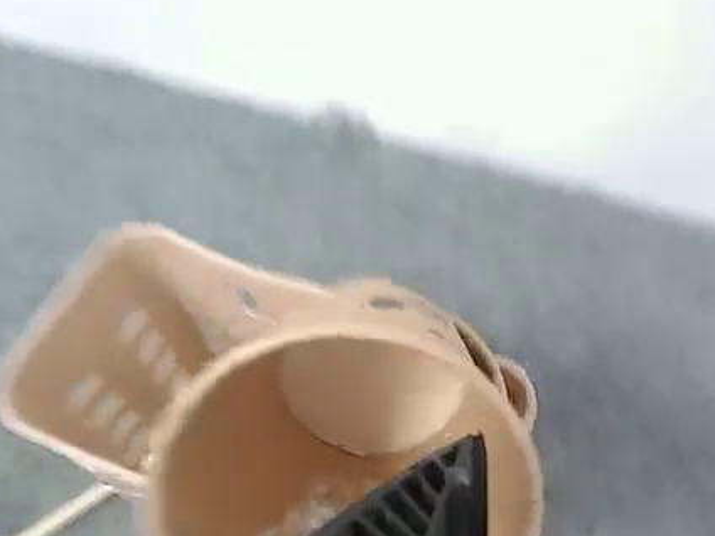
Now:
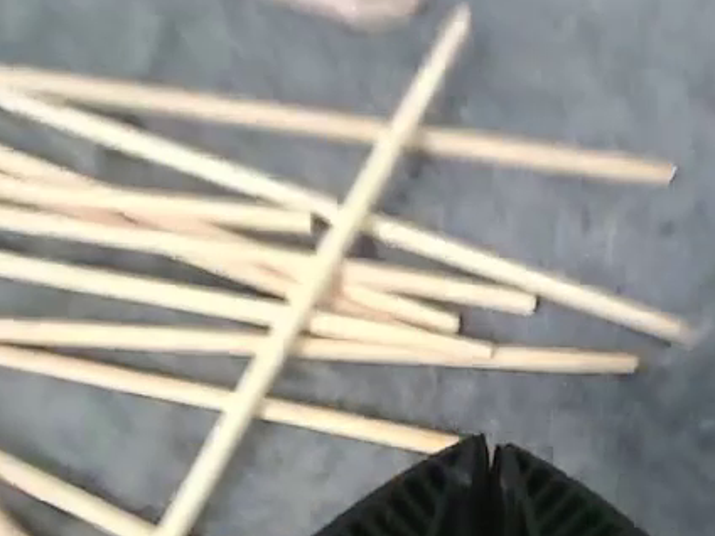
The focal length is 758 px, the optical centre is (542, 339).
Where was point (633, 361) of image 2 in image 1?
out of view
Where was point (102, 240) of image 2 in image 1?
out of view
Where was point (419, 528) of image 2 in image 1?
on the gripper
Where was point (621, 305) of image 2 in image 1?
out of view
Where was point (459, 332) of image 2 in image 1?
out of view
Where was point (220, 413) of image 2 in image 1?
out of view
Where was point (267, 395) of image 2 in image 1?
out of view
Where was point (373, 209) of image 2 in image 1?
out of view
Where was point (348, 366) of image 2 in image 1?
out of view
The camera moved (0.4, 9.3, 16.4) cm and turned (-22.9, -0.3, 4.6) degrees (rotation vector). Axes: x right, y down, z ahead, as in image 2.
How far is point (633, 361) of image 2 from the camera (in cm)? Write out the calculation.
Same point in image 1: out of view, so can't triangulate
Depth by eye ≈ 20.4 cm
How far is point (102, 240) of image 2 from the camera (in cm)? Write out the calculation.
Same point in image 1: out of view, so can't triangulate
Depth by eye ≈ 19.5 cm
